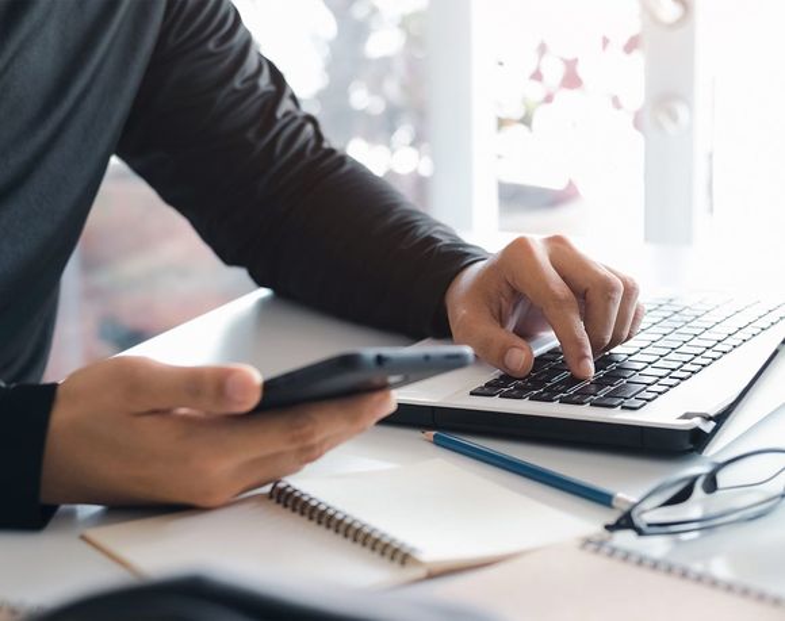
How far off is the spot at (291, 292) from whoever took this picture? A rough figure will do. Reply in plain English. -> The camera is separated from the spot at (291, 292) by 162 cm.
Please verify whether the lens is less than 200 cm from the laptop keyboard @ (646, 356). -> yes
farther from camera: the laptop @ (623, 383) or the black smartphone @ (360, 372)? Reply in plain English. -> Of the laptop @ (623, 383) and the black smartphone @ (360, 372), the one with the larger depth is the laptop.
